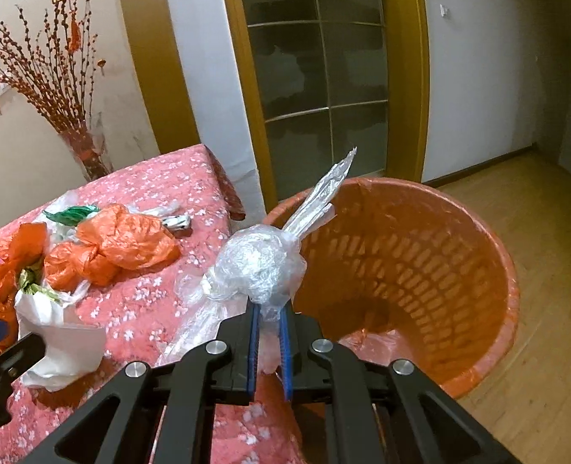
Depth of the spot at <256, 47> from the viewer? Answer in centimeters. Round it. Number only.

102

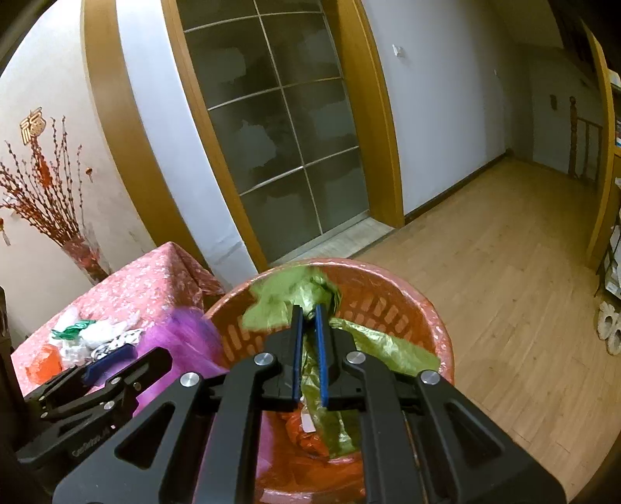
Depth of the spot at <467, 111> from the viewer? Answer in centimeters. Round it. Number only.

154

